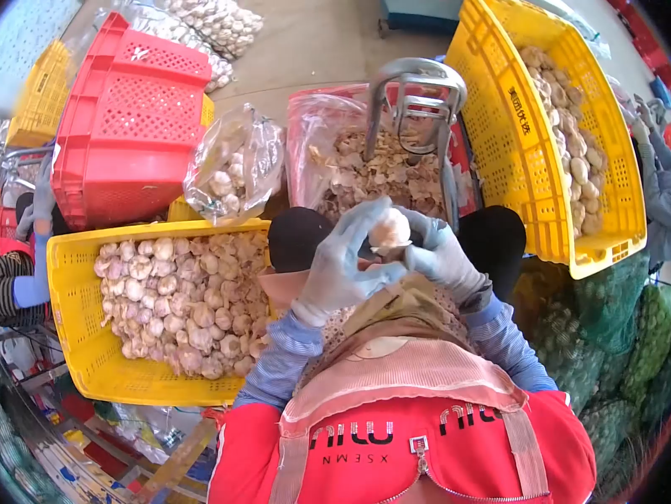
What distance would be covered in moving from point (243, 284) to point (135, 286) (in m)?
0.29

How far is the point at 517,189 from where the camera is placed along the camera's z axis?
0.40 m

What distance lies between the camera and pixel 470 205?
553 mm

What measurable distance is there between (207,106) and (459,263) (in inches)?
39.04

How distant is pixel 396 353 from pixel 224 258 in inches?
18.49

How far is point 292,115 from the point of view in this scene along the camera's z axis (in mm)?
558

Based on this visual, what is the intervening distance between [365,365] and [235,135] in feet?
1.75

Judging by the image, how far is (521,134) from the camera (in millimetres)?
344

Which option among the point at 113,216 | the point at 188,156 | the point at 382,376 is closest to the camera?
the point at 382,376

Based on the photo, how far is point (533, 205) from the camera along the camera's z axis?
1.181 feet

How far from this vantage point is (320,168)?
62.1cm

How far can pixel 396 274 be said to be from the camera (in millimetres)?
310

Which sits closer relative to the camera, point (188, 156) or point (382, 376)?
point (382, 376)

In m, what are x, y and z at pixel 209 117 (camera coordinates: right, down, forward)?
(-0.481, -0.517, 0.810)

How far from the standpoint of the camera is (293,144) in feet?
1.85

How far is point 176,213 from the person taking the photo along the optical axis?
61.8 cm

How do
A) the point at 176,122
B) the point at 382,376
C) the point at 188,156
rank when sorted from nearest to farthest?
the point at 382,376 < the point at 176,122 < the point at 188,156

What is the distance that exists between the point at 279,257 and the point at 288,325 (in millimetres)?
143

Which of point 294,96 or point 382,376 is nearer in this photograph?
point 382,376

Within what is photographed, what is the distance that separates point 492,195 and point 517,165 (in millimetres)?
138

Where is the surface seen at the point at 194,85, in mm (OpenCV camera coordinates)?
(-321, -386, 438)

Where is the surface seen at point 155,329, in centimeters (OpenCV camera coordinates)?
(-48.6, 21.5, 55.3)
